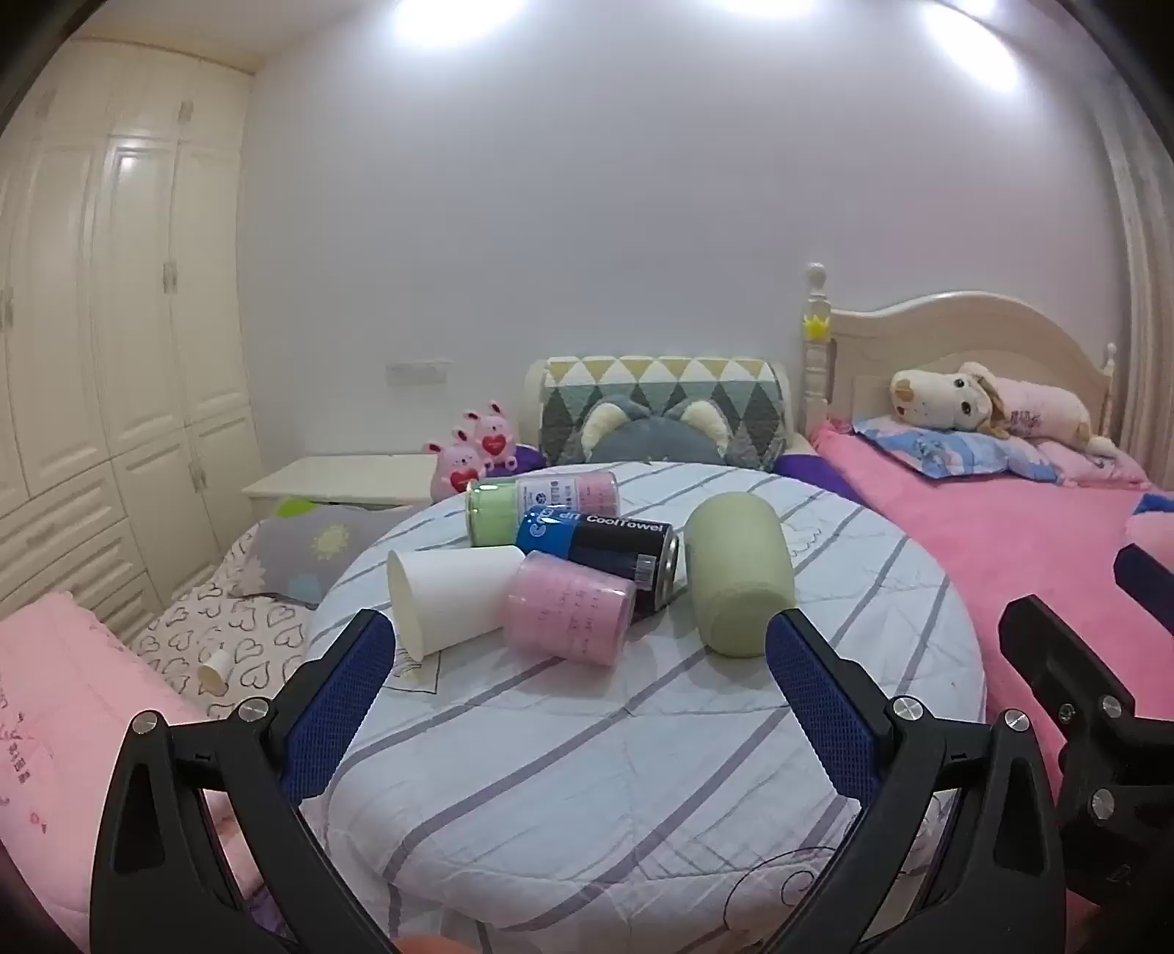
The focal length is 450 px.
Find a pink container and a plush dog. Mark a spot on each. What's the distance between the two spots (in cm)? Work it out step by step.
Pink container: at (569, 610), depth ≈ 24.9 cm
Plush dog: at (947, 392), depth ≈ 93.9 cm
Difference across the image ≈ 110.2 cm
Depth difference = 93.9 − 24.9 = 69.0 cm
Straight-line distance = √(difference across the image² + depth difference²) = √(110.2² + 69.0²) = 130.0 cm
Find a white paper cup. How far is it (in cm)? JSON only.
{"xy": [446, 594], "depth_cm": 25.8}
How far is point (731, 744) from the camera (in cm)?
19.6
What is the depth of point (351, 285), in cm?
138.7
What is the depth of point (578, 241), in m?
1.214
